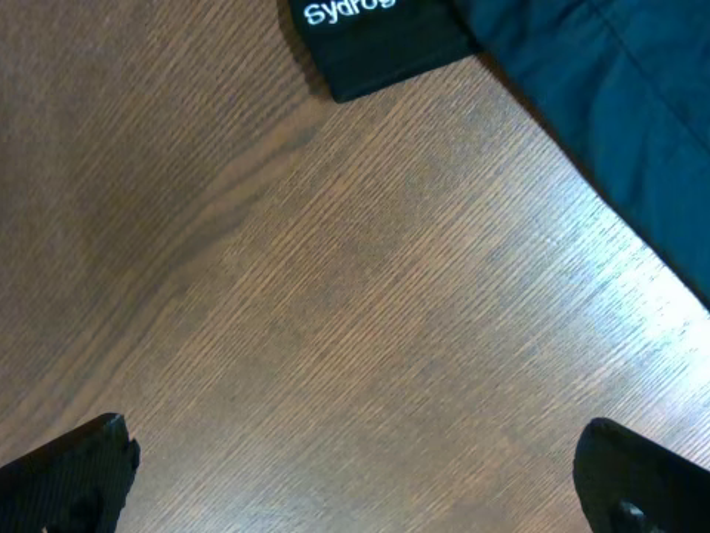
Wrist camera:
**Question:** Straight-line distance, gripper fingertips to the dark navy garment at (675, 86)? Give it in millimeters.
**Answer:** roughly 218 mm

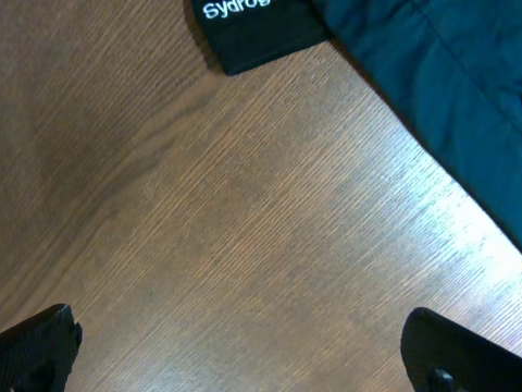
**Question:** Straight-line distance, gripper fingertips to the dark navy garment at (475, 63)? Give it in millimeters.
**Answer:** roughly 218 mm

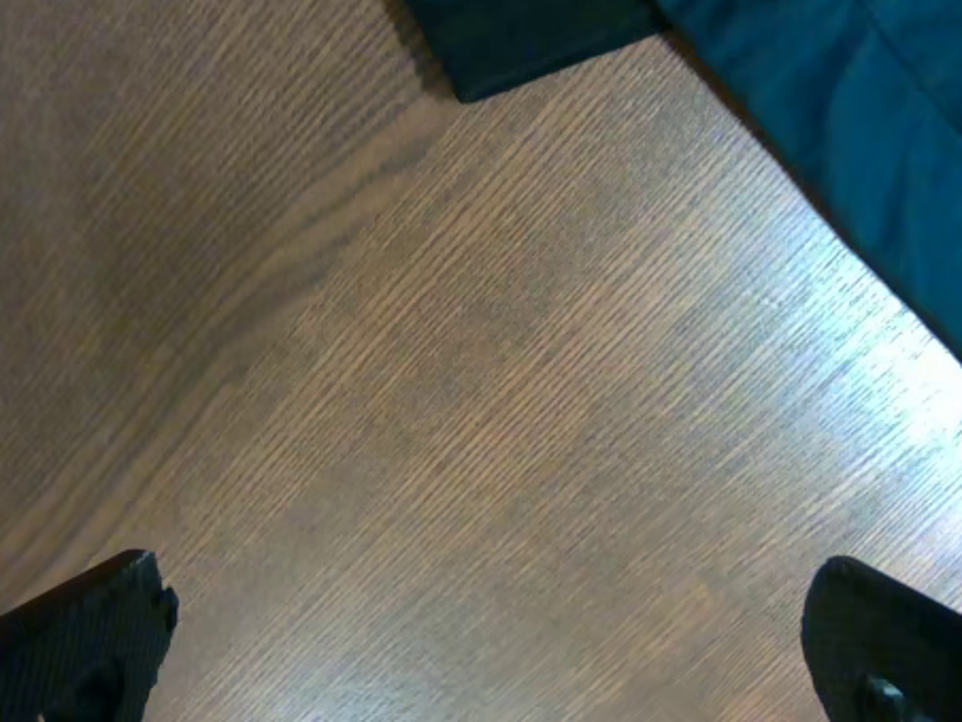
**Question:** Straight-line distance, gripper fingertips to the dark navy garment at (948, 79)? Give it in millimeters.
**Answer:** roughly 218 mm

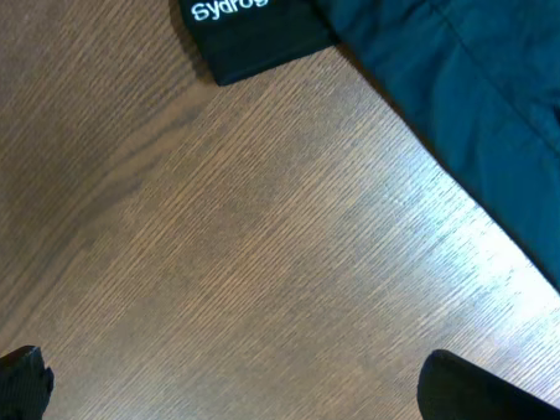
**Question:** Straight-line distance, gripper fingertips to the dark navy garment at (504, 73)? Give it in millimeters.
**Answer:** roughly 219 mm

